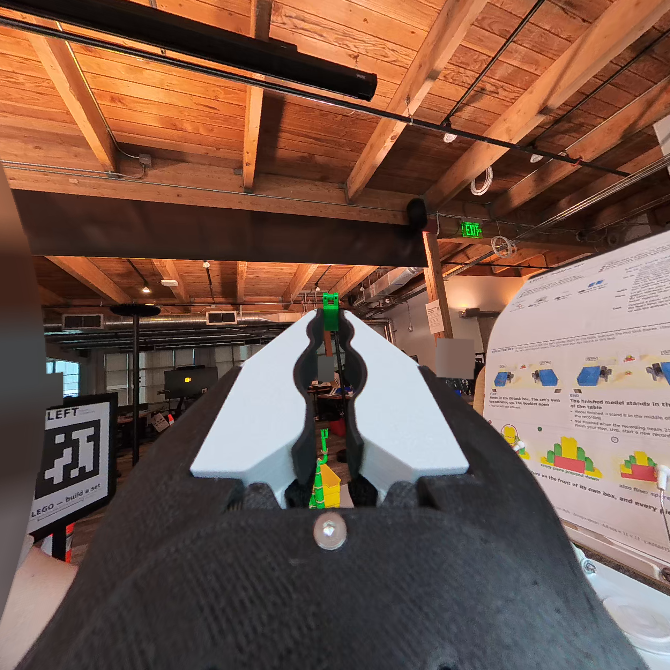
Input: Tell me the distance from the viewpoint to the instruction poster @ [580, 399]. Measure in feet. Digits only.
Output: 1.2
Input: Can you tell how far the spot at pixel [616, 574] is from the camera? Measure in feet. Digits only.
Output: 1.4
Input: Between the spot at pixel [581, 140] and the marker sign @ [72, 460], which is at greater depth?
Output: spot at pixel [581, 140]
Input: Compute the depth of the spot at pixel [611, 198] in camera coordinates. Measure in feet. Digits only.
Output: 15.4
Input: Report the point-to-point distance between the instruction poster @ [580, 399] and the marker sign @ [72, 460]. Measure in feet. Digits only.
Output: 3.5
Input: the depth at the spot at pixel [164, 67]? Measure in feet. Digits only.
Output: 6.9
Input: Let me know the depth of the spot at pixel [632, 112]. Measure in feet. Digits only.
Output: 9.5
